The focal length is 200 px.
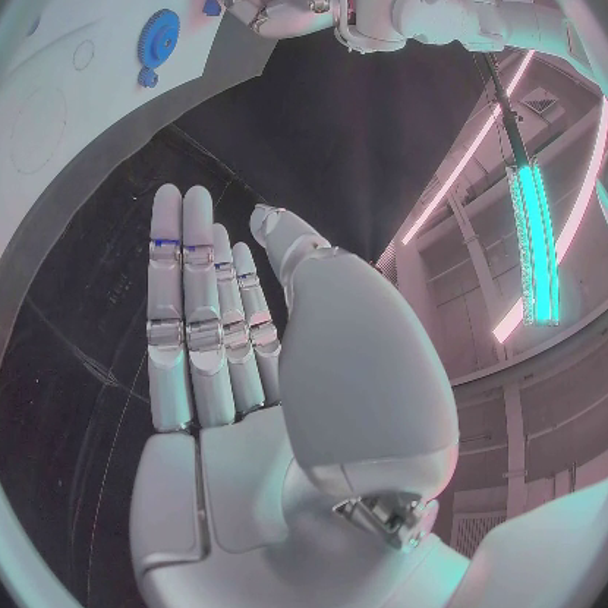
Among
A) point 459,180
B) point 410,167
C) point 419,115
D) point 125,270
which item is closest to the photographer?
point 125,270

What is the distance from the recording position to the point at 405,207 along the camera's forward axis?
3.643 feet

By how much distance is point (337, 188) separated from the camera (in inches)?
39.58

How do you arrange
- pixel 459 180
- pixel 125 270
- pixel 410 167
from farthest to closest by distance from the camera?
pixel 459 180 → pixel 410 167 → pixel 125 270

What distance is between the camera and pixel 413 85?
616 mm

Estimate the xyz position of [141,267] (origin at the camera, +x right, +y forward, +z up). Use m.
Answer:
(-0.571, 0.550, 0.094)

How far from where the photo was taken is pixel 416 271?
99.14 inches

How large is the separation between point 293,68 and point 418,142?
71.6 cm

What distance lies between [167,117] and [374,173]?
3.296 feet

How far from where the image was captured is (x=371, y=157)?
88.5 centimetres

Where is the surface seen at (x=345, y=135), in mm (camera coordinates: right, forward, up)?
(200, 801, 645)

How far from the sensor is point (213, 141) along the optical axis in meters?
0.748

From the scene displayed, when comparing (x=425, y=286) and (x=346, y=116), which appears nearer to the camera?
(x=346, y=116)

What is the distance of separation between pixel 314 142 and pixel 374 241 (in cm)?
69.7

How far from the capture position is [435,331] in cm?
243.6

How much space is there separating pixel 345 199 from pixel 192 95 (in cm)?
93.7

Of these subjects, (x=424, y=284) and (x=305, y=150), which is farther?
(x=424, y=284)

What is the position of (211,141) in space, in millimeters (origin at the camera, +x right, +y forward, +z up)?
(-439, 748, 611)

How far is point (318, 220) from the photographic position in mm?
1148

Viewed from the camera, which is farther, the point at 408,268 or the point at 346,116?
the point at 408,268

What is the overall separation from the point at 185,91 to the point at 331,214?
984mm

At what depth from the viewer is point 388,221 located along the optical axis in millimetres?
1185

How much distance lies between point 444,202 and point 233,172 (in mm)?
3105
